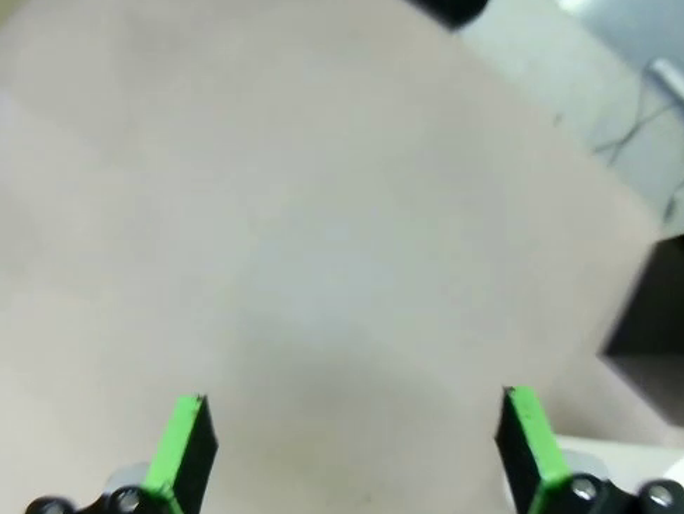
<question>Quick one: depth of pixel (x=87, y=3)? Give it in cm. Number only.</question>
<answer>33.1</answer>
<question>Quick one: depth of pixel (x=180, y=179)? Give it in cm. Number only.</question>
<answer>32.4</answer>
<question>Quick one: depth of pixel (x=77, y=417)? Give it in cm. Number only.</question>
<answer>29.2</answer>
